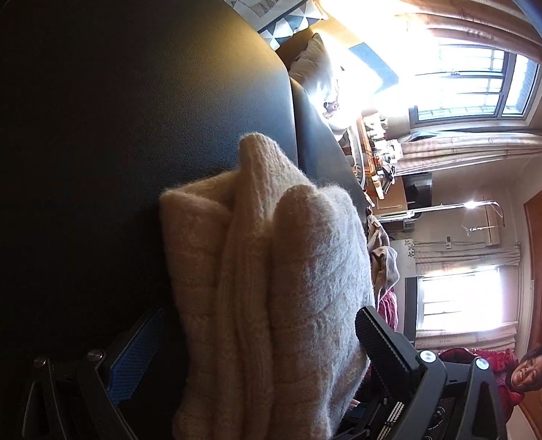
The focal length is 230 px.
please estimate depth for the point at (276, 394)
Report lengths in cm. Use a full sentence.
From the viewpoint of this photo, the point at (276, 394) is 7.7 centimetres away.

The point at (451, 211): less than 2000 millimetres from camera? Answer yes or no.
No.

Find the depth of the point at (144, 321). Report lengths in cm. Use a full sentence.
The estimated depth of the point at (144, 321) from the camera is 8.6 centimetres.

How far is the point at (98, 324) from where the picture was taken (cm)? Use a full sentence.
The point at (98, 324) appears at a camera distance of 7.9 centimetres.

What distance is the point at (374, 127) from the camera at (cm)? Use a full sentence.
The point at (374, 127) has a depth from the camera of 142.4 centimetres.

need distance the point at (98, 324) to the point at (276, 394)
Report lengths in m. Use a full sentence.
The estimated distance from the point at (276, 394) to the point at (98, 324) is 0.090 metres.

